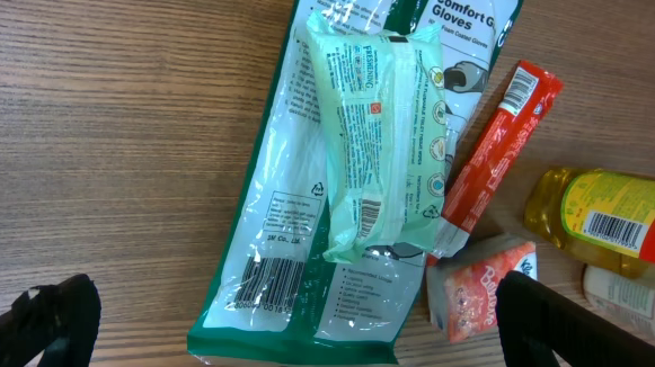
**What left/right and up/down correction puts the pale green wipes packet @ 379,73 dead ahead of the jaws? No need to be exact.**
Move 4 cm right and 3 cm up to align with the pale green wipes packet.

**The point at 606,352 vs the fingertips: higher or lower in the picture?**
The point at 606,352 is lower in the picture.

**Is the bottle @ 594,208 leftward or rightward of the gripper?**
I'm going with right.

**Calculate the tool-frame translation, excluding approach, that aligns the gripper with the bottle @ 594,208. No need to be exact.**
The in-plane displacement from the gripper axis to the bottle @ 594,208 amounts to 18 cm right and 5 cm down.

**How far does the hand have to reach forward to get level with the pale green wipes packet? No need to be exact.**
11 cm.

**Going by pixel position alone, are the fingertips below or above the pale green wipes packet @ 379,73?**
The fingertips appear below the pale green wipes packet @ 379,73 in the photo.

